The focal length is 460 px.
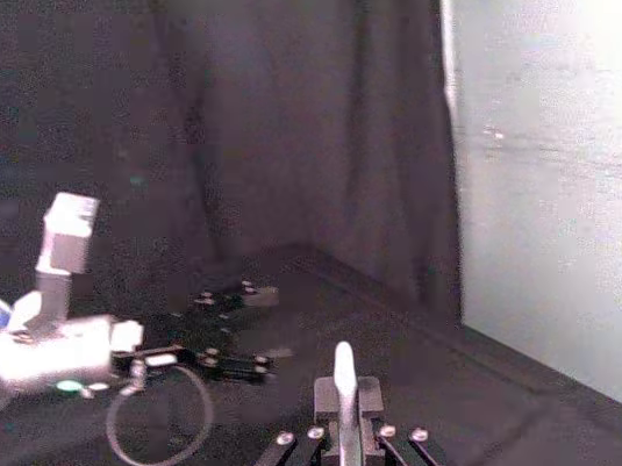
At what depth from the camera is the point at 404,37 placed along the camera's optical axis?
81.7 centimetres

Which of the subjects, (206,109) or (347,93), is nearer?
(206,109)

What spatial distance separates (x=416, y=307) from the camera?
0.64 metres

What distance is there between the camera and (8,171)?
699 millimetres

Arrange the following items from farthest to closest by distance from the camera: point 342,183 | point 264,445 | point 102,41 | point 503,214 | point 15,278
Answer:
1. point 342,183
2. point 503,214
3. point 15,278
4. point 102,41
5. point 264,445

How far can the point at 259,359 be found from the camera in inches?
15.51

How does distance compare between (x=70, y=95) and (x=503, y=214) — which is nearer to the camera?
(x=70, y=95)

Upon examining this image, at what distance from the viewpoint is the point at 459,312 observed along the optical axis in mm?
1002

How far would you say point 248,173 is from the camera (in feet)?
2.83

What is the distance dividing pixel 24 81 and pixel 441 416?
719mm

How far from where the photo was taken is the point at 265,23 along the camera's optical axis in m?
0.78

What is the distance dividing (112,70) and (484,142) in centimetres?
65.1

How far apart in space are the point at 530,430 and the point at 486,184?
541 millimetres

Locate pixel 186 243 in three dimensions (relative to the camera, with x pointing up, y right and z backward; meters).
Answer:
(-0.019, -0.230, -0.853)

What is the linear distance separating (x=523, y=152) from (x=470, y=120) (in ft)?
0.41

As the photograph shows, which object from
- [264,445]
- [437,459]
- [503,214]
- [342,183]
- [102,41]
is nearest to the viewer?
[437,459]

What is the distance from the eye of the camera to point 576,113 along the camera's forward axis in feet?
2.22

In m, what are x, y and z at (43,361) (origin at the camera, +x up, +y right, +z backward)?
(-0.104, -0.215, -0.371)

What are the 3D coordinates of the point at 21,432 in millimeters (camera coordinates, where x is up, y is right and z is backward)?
(-213, -308, -493)

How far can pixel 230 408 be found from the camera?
490 millimetres

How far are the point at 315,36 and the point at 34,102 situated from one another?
469mm

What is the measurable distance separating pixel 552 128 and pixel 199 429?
66.4cm

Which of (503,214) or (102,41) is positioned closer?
(102,41)
